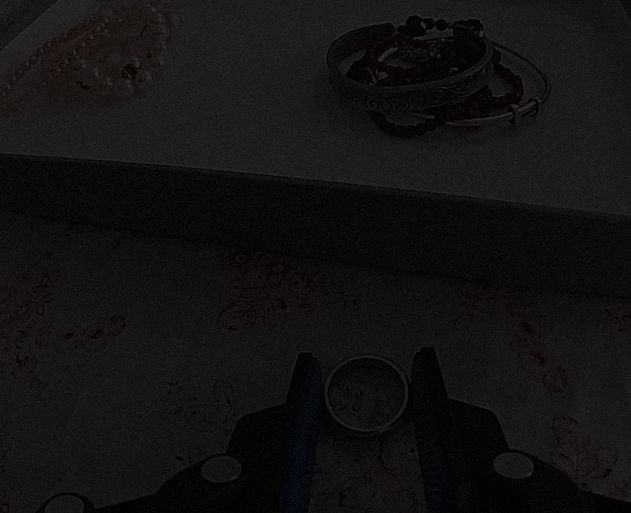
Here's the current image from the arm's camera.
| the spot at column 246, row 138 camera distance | 19.3 centimeters |
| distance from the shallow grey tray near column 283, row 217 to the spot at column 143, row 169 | 4.1 centimeters |
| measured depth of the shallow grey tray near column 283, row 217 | 13.9 centimeters |
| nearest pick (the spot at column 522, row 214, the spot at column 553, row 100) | The spot at column 522, row 214 |
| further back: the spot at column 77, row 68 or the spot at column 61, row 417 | The spot at column 77, row 68 |
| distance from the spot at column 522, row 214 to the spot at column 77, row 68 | 20.5 centimeters |
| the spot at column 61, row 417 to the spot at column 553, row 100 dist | 20.8 centimeters |
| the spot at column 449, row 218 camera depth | 12.3 centimeters |
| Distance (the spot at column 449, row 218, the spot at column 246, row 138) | 9.7 centimeters |
